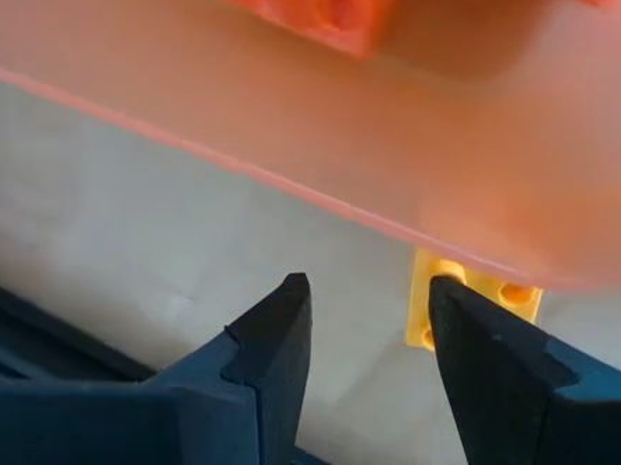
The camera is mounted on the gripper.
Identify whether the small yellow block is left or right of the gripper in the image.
right
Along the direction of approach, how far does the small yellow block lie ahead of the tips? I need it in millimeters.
17
